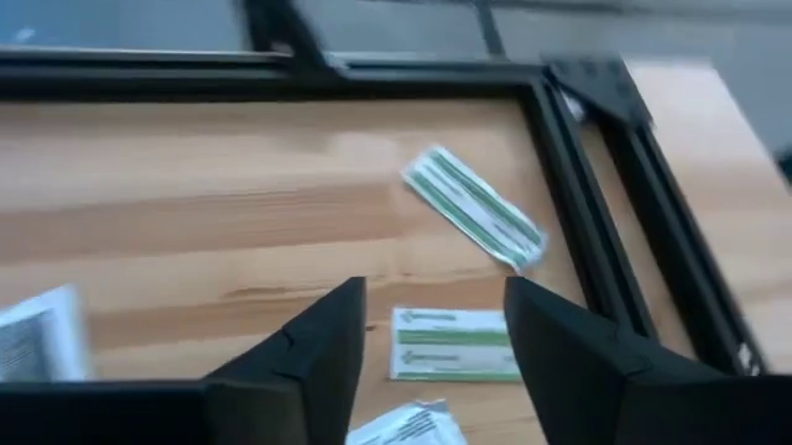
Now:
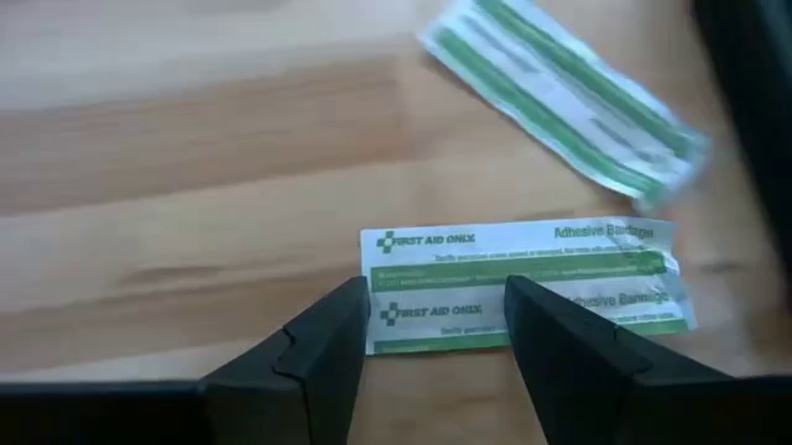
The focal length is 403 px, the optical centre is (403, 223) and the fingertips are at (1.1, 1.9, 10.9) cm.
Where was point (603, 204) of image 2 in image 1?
[498, 268]
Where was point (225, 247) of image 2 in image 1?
[288, 278]
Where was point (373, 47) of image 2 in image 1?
[376, 177]
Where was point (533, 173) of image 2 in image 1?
[462, 250]
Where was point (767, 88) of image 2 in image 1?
[574, 211]
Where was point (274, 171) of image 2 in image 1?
[318, 238]
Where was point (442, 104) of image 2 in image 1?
[414, 211]
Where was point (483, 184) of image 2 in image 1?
[435, 254]
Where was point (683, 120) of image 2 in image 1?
[537, 225]
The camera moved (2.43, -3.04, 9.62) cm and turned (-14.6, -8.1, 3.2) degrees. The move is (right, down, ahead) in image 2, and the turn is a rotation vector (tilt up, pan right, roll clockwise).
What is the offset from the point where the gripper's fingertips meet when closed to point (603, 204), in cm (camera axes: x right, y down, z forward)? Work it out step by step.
In image 1: (498, 268)
Lens distortion: small
Without the rotation = (498, 268) rotated by (14.6, 8.1, -3.2) degrees = (561, 157)
Disparity in y = 157 - 204 = -47 px
Pixels from centre = 157 - 223 = -66 px
Depth = (focal length · move down - pixels from centre · move ahead) / disparity = (403 · (-3.04) - (-66) · 9.62) / (-47) = (-1225.12 - (-634.92)) / (-47) = -590.2 / (-47) = 12.6 cm
Right of the camera = (x - centre x) · depth / focal length = (603 - 403) · 12.6 / 403 = 6.3 cm
Down from the camera = (y - centre y) · depth / focal length = (204 - 223) · 12.6 / 403 = -0.6 cm
From the fingertips = (right, down, depth) - fingertips = (6.3, -0.6, 12.6) - (1.1, 1.9, 10.9) = (5.2, -2.5, 1.7) cm
Between the fingers? no
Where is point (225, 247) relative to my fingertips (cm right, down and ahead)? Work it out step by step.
In image 1: (288, 278)
Lens distortion: small
Without the rotation = (288, 278) rotated by (14.6, 8.1, -3.2) degrees = (348, 179)
Disparity in x = 348 - 225 = 123 px
Pixels from centre = 348 - 403 = -55 px
Depth = (focal length · move right - pixels from centre · move ahead) / disparity = (403 · 2.43 - (-55) · 9.62) / 123 = (979.29 - (-529.1)) / 123 = 1508.39 / 123 = 12.3 cm
Right of the camera = (x - centre x) · depth / focal length = (225 - 403) · 12.3 / 403 = -5.4 cm
Down from the camera = (y - centre y) · depth / focal length = (247 - 223) · 12.3 / 403 = 0.7 cm
From the fingertips = (right, down, depth) - fingertips = (-5.4, 0.7, 12.3) - (1.1, 1.9, 10.9) = (-6.5, -1.2, 1.4) cm
Between the fingers? no
